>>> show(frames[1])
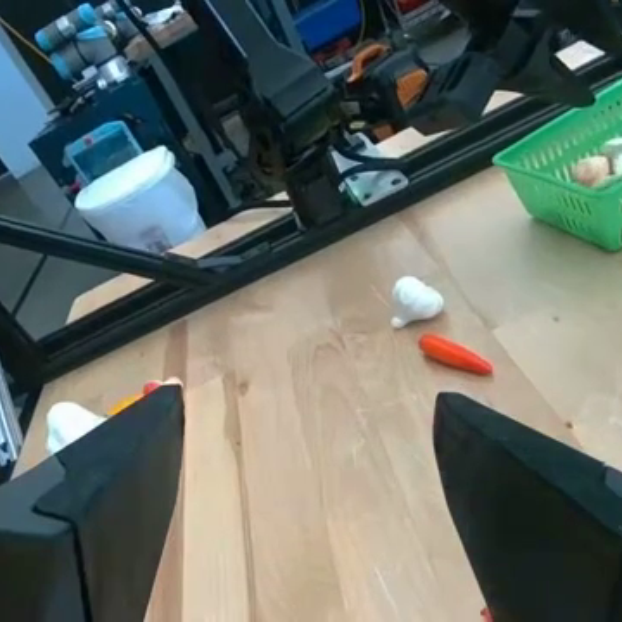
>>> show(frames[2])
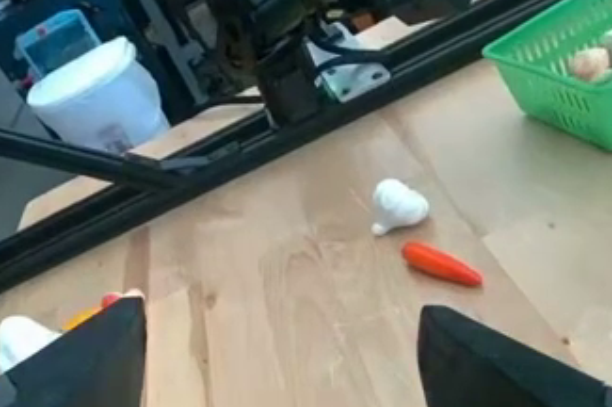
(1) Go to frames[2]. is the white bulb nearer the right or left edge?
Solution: right
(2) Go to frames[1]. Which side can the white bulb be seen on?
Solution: right
